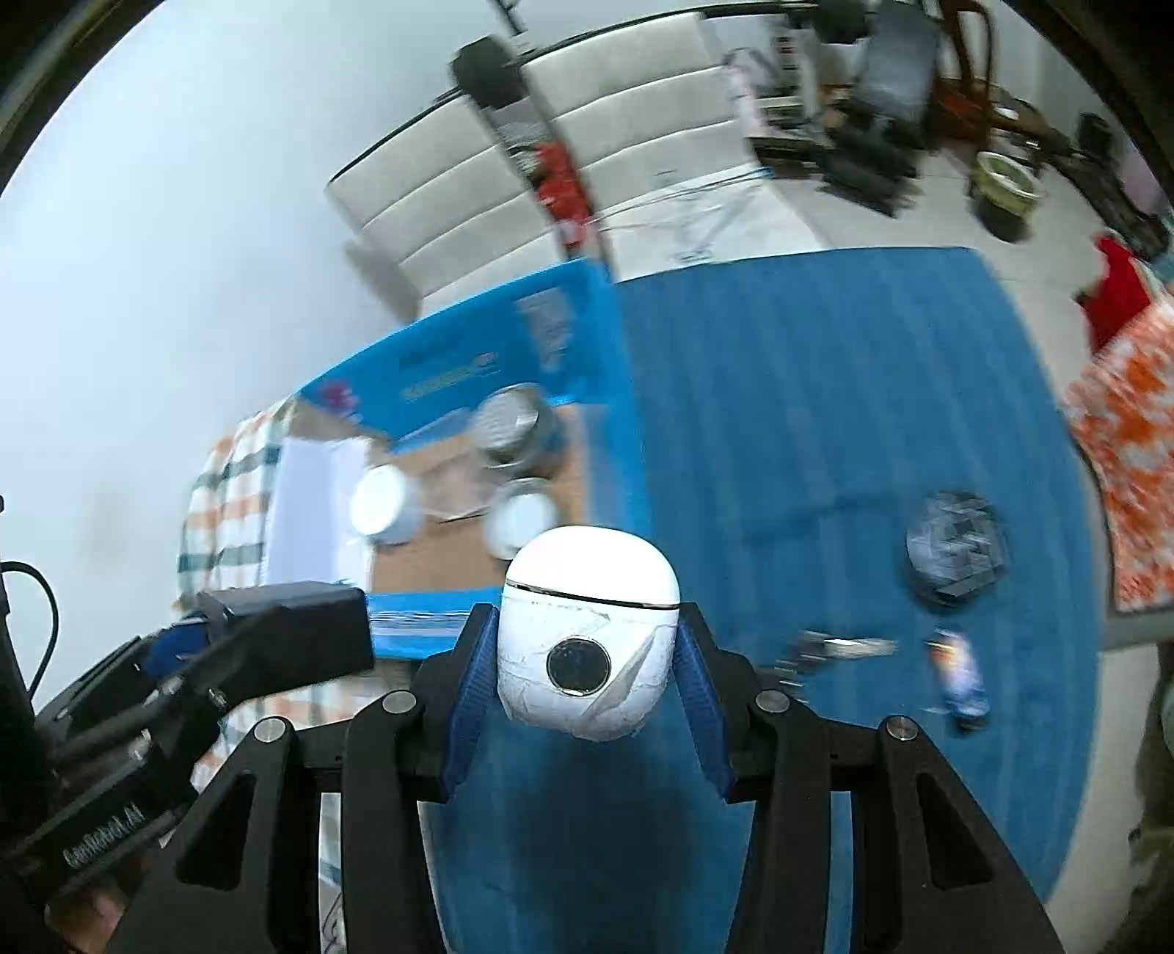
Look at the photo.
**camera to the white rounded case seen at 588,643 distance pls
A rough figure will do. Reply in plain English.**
The white rounded case seen at 588,643 has a depth from the camera of 0.11 m.

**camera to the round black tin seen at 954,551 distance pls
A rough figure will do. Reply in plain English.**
The round black tin seen at 954,551 has a depth from the camera of 0.23 m.

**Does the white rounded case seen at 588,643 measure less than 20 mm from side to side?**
no

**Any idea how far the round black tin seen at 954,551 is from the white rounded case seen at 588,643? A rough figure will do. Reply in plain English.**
The straight-line distance between the round black tin seen at 954,551 and the white rounded case seen at 588,643 is 0.28 m.

